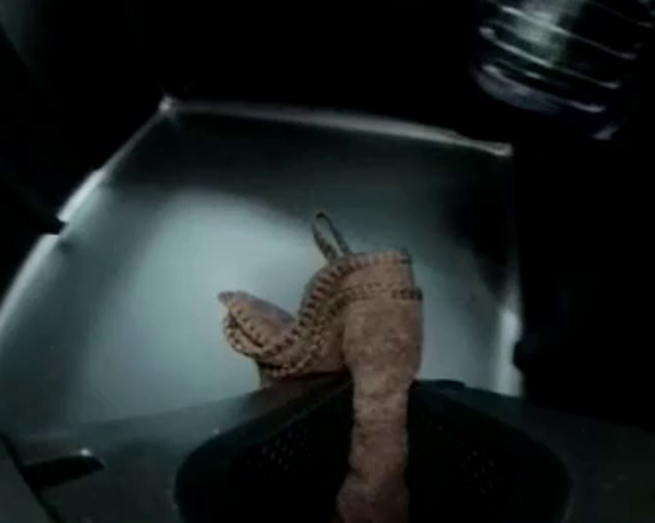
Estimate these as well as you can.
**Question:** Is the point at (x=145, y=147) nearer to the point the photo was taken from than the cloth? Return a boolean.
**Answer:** false

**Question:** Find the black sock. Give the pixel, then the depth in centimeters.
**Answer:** not visible

